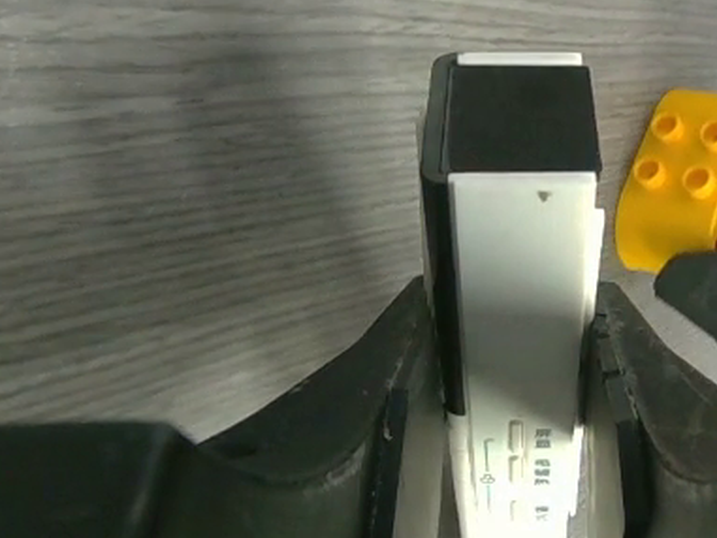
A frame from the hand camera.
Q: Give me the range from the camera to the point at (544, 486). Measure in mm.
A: Roughly 141 mm
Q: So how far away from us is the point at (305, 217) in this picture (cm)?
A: Roughly 15.5 cm
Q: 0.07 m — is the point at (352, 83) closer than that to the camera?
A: No
